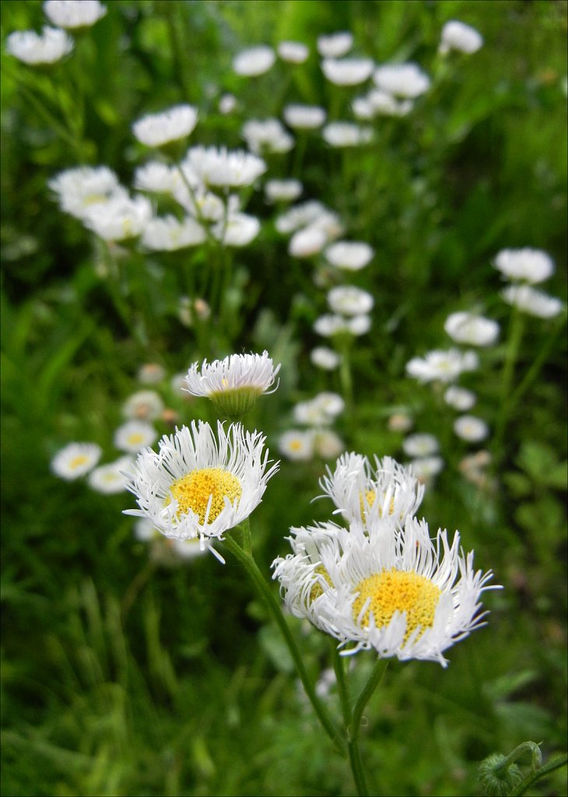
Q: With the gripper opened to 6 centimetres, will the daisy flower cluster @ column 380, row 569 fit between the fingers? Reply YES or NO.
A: YES
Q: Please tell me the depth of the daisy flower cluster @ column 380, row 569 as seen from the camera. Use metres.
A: 0.137 metres or so.
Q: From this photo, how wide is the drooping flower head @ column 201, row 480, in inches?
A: That'd be about 0.7 inches.
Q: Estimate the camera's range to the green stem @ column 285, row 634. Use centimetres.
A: Roughly 13.6 centimetres.
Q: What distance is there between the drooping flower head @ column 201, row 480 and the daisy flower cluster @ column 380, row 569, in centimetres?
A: I get 2.4 centimetres.
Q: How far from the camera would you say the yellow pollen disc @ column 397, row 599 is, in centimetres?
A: I'd say 13.2 centimetres.
